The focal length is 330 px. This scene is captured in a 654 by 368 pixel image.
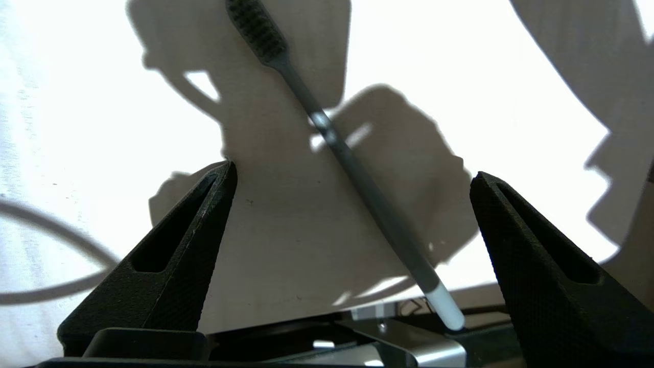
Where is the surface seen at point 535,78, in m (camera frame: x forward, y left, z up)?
(0.126, -0.079, 0.042)

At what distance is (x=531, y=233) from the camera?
7.9 cm

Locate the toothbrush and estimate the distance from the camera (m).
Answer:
(353, 168), 0.114 m

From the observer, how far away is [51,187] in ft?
0.38

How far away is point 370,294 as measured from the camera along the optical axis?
0.14 metres

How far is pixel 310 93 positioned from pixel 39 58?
0.08 m

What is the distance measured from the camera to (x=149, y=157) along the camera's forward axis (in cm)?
11.1

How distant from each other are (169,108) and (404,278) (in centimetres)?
11.1

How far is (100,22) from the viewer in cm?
10.1

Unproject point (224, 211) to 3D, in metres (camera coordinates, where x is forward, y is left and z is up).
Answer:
(0.097, 0.030, -0.007)

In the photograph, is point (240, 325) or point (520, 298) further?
point (240, 325)

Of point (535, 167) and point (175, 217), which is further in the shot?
point (535, 167)

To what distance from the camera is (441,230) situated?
134 mm

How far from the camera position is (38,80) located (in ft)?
0.34

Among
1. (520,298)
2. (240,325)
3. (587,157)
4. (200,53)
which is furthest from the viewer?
(587,157)

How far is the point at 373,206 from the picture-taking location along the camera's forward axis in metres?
0.12

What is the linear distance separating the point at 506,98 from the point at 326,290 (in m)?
0.10

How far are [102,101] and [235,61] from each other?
0.149 feet
